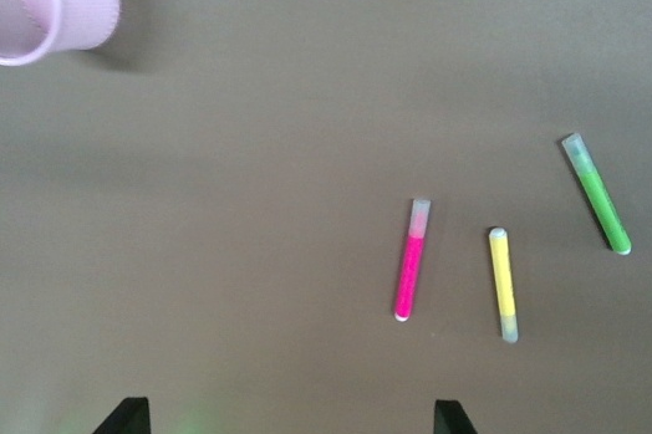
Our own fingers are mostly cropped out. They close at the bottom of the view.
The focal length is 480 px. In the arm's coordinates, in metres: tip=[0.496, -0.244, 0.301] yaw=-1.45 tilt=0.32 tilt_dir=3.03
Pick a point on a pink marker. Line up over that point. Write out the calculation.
Pink marker: pixel (411, 263)
Going straight down, the gripper lands at: (334, 184)
Error right in the image ≈ 0.075 m
Error up in the image ≈ -0.078 m
Image right, in the arm's axes = (cos(yaw), sin(yaw)) = (cos(-1.45), sin(-1.45)) = (0.121, -0.993)
Image up, in the arm's axes = (-sin(yaw), cos(yaw)) = (0.993, 0.121)
Move = error right · image right + error up · image up = 0.075 · (0.121, -0.993) + (-0.078) · (0.993, 0.121) = (-0.068, -0.084) m
Goal = tip + move = (0.496, -0.244) + (-0.068, -0.084) = (0.428, -0.328) m
Distance to move = √((-0.068)² + (-0.084)²) = 0.108 m
Lined up before moving (within 0.02 m)? 0.108 ≥ 0.02, so no
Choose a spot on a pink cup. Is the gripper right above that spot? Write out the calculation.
Pink cup: pixel (15, 1)
Going straight down, the gripper lands at: (334, 184)
Error right in the image ≈ -0.248 m
Error up in the image ≈ 0.157 m
Image right, in the arm's axes = (cos(yaw), sin(yaw)) = (cos(-1.45), sin(-1.45)) = (0.121, -0.993)
Image up, in the arm's axes = (-sin(yaw), cos(yaw)) = (0.993, 0.121)
Move = error right · image right + error up · image up = -0.248 · (0.121, -0.993) + 0.157 · (0.993, 0.121) = (0.126, 0.265) m
Goal = tip + move = (0.496, -0.244) + (0.126, 0.265) = (0.622, 0.021) m
Distance to move = √(0.126² + 0.265²) = 0.293 m
Lined up (within 0.02 m)? 0.293 ≥ 0.02, so no
